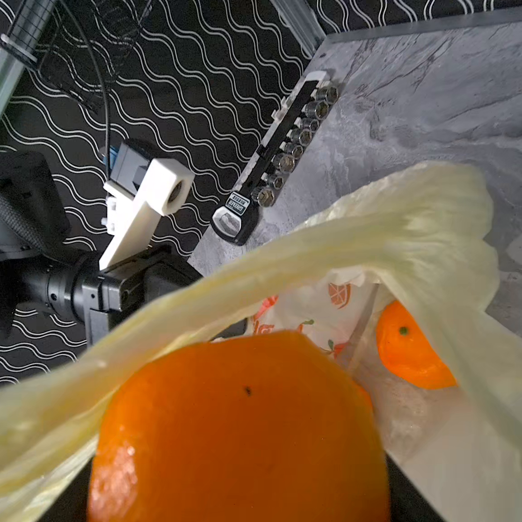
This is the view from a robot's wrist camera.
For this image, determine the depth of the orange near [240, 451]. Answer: 5.9 cm.
